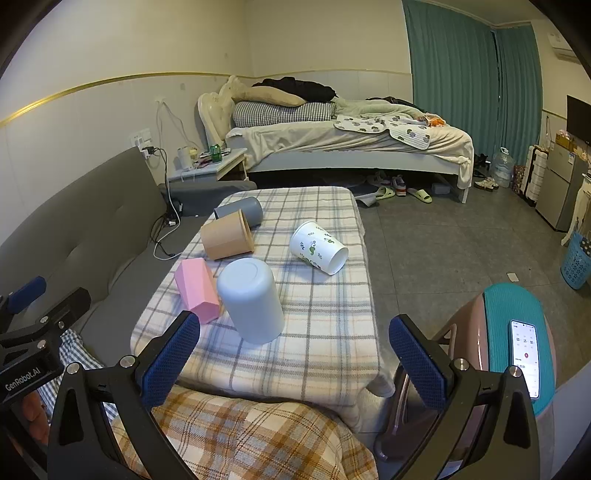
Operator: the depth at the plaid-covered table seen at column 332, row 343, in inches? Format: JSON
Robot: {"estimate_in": 11.0}
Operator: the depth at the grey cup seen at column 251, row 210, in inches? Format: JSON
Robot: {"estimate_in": 19.9}
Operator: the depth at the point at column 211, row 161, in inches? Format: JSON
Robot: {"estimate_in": 51.4}
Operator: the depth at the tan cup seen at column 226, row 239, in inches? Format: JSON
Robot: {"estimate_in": 16.1}
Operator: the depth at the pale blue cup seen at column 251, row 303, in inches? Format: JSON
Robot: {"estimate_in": 9.7}
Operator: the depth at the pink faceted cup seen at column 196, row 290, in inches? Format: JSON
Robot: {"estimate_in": 12.3}
